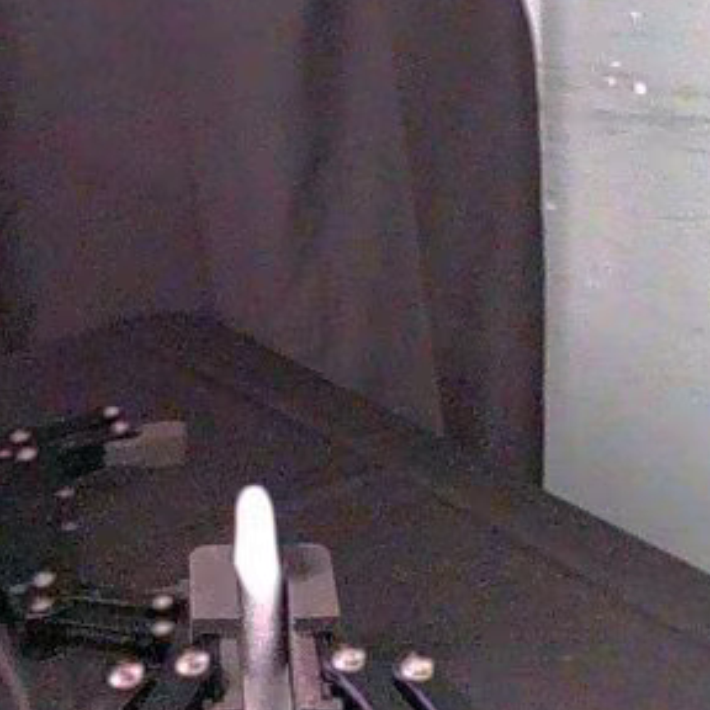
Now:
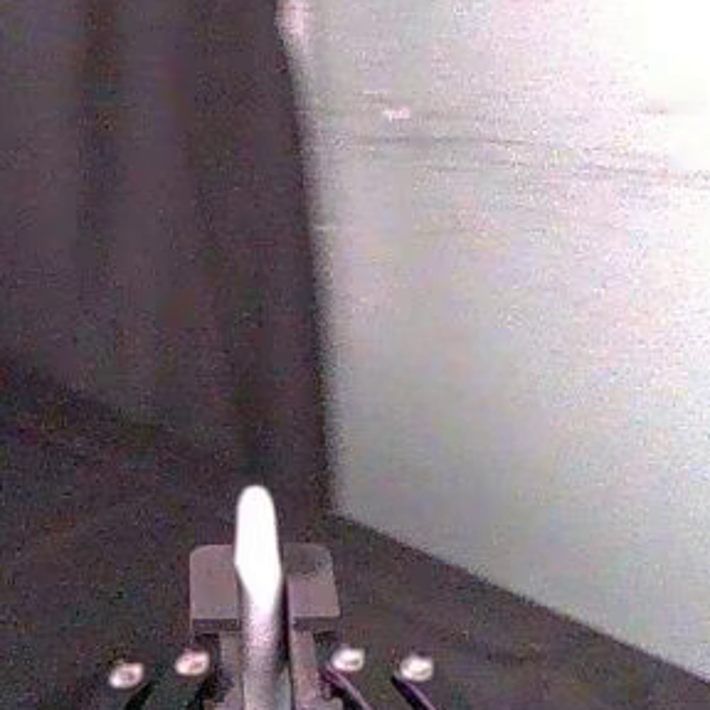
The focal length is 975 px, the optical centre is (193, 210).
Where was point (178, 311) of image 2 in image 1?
[389, 284]
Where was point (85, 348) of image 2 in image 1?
[293, 316]
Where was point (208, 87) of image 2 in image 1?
[434, 55]
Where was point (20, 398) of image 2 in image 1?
[237, 363]
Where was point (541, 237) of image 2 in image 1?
out of view
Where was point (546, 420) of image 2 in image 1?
out of view
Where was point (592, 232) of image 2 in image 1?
out of view
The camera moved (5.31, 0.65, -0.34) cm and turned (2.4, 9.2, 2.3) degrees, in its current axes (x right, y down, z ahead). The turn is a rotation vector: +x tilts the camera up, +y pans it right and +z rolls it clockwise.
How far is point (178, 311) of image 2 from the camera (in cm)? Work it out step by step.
Match in image 1: (389, 284)
Lens distortion: small
Corrected for the turn = (389, 284) rotated by (-2.4, -9.2, -2.3) degrees = (234, 319)
Parallax in x = 234 - 178 = 56 px
Pixels from centre = 234 - 193 = 41 px
Depth = (focal length * move right - pixels from centre * move ahead) / parallax = (975 * 5.31 - 41 * (-0.34)) / 56 = (5177.25 - (-13.94)) / 56 = 5191.19 / 56 = 92.7 cm
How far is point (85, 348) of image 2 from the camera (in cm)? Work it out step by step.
Match in image 1: (293, 316)
Lens distortion: small
Corrected for the turn = (293, 316) rotated by (-2.4, -9.2, -2.3) degrees = (141, 356)
Parallax in x = 141 - 85 = 56 px
Pixels from centre = 141 - 193 = -52 px
Depth = (focal length * move right - pixels from centre * move ahead) / parallax = (975 * 5.31 - (-52) * (-0.34)) / 56 = (5177.25 - 17.68) / 56 = 5159.57 / 56 = 92.1 cm
